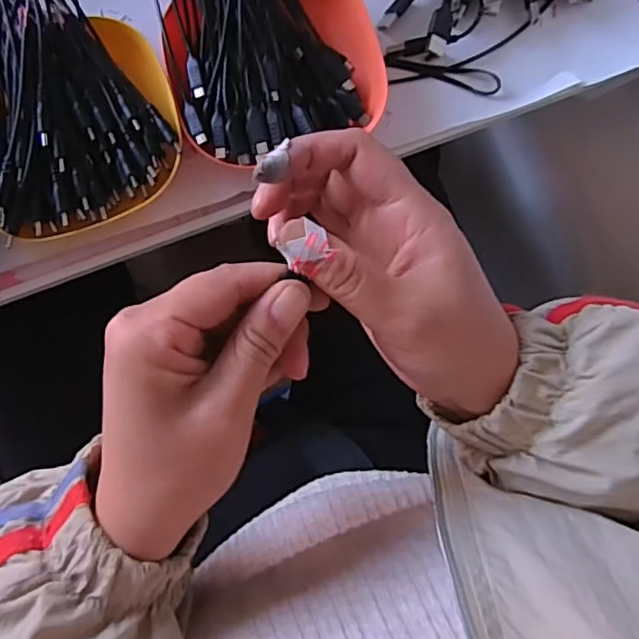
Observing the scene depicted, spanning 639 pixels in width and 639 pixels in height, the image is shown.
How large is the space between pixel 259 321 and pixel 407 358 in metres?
0.064

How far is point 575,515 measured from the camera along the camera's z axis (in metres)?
0.288

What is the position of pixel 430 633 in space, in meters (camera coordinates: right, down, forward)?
(0.036, 0.110, 0.253)

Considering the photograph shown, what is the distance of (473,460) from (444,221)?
12.2 centimetres

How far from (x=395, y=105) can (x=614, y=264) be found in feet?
1.036

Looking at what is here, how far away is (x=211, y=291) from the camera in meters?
0.230

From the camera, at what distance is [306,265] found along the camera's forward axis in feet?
0.793

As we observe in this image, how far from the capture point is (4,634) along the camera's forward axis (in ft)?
0.752

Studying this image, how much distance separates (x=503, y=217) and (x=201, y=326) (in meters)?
0.593

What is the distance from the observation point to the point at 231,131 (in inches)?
14.26

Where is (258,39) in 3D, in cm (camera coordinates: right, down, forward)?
(-4.0, -17.9, 36.0)

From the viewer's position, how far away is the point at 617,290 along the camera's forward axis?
2.097 ft

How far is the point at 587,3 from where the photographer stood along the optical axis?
17.32 inches

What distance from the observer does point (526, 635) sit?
24.0 cm

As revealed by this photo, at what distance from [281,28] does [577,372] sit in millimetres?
269

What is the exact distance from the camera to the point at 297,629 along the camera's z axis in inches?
10.39

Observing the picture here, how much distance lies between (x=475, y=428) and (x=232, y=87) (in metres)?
0.238

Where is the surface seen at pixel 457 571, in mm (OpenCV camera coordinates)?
(48, 91, 260)
